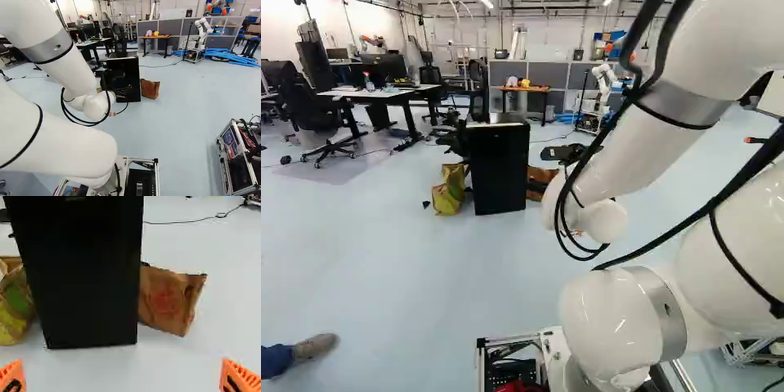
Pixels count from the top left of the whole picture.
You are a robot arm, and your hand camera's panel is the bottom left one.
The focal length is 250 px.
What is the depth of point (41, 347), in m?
1.295
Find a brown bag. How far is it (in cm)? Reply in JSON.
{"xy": [171, 302], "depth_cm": 131.3}
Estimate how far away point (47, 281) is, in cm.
101.3
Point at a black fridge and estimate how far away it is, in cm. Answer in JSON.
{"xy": [77, 259], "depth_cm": 95.7}
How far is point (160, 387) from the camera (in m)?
1.115
